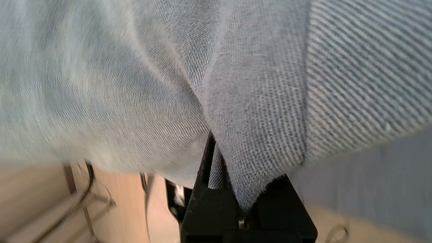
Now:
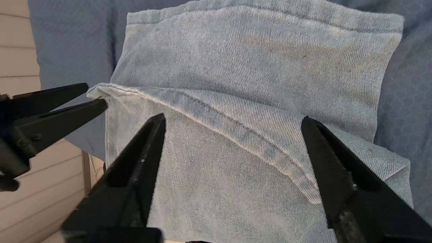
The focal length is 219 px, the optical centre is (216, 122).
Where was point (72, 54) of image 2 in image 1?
out of view
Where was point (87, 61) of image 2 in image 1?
out of view
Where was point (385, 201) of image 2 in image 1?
on the gripper
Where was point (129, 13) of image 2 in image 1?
out of view
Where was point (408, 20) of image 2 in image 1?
out of view
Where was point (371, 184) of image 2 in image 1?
on the gripper
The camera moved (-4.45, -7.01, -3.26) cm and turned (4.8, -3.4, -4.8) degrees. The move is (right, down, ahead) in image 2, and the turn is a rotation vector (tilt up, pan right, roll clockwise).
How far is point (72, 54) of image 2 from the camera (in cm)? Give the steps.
Same point in image 1: out of view, so can't triangulate
Depth by eye: about 33.0 cm
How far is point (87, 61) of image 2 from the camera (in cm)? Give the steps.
Same point in image 1: out of view, so can't triangulate
Depth by eye: about 31.0 cm
